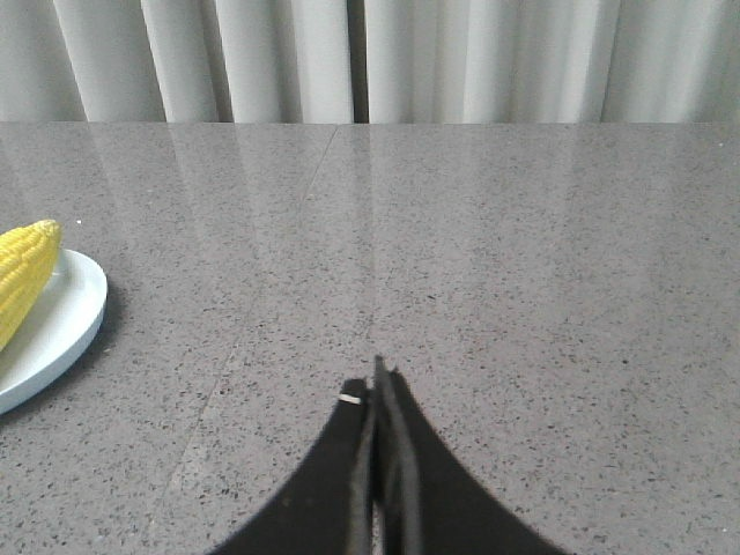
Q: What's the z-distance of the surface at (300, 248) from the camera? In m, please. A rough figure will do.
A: 0.46 metres
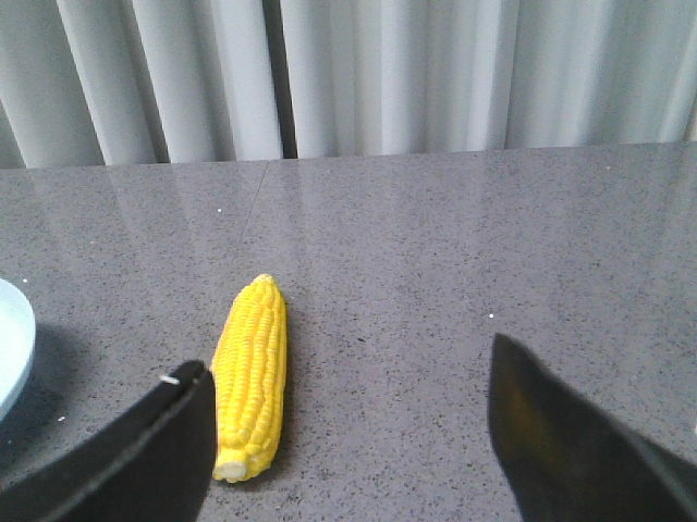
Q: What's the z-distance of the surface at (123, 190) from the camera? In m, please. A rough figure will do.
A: 0.65 metres
